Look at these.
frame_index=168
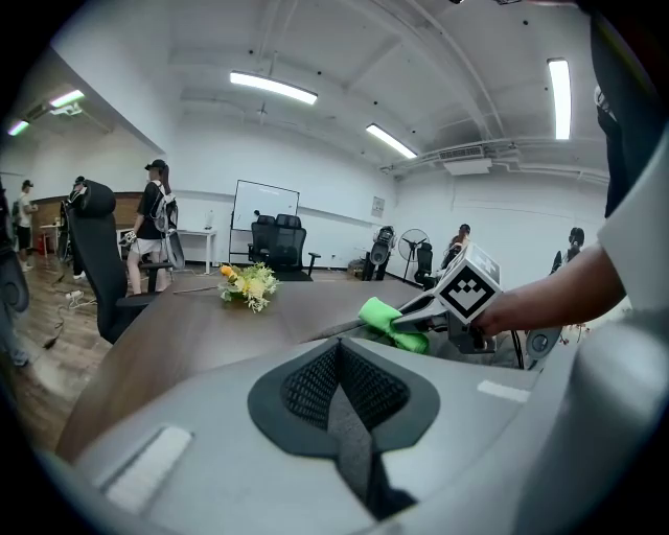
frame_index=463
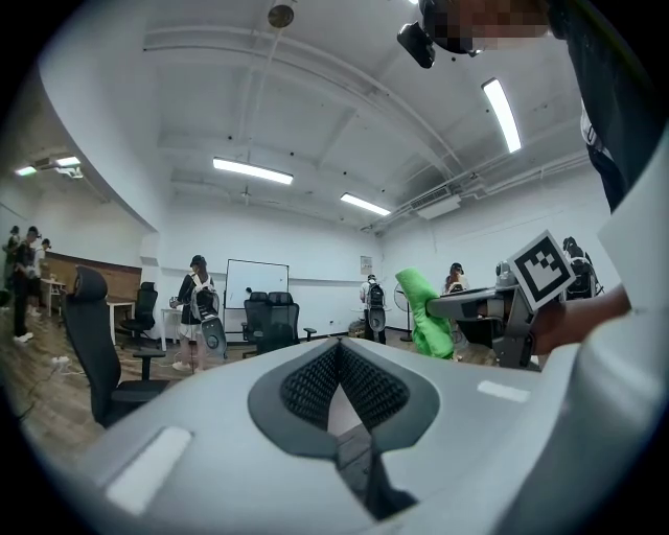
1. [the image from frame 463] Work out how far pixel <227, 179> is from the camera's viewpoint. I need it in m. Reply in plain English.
I'd say 2.53 m.
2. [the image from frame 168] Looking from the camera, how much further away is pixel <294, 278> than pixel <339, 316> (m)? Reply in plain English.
Something like 1.24 m.
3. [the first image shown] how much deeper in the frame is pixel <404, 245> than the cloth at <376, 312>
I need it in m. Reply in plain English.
I'd say 3.20 m.
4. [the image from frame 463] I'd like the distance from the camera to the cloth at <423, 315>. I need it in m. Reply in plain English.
Its depth is about 0.21 m.
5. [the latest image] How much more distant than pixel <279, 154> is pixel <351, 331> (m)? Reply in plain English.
Pixel <351, 331> sits 1.48 m further back.
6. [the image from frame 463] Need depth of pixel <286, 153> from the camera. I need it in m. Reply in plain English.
About 2.27 m.
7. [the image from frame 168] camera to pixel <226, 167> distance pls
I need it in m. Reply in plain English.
It's about 2.33 m away.
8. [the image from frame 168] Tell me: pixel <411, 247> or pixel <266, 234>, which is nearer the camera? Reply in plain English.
That would be pixel <266, 234>.
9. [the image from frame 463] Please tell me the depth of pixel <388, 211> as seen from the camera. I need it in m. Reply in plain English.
It's about 3.11 m away.
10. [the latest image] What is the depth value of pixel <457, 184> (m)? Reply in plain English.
Roughly 2.50 m from the viewpoint.
